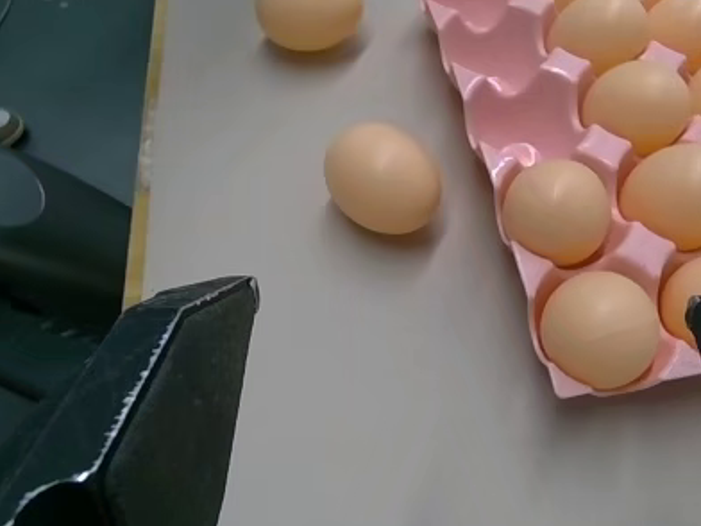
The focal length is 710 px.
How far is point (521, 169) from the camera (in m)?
0.266
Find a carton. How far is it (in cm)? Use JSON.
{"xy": [494, 47], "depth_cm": 32.4}
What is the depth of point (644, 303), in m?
0.227
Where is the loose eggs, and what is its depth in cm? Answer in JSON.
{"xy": [381, 179], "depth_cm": 25.9}
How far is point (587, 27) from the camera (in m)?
0.300
